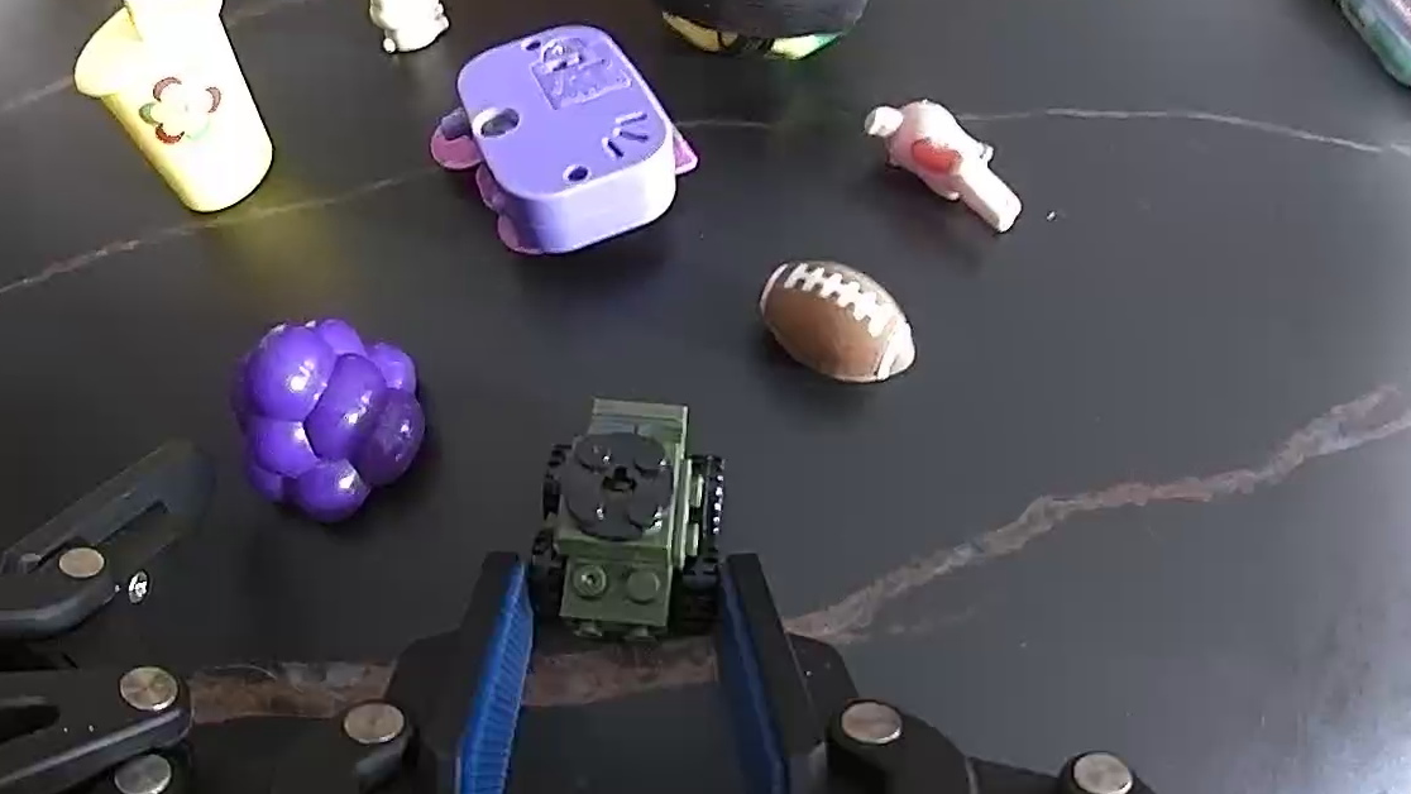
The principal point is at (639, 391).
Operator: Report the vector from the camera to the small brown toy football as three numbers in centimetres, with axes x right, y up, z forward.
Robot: [3.9, 0.9, 13.8]
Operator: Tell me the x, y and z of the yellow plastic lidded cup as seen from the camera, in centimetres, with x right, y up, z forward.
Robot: [-10.8, 6.5, 15.8]
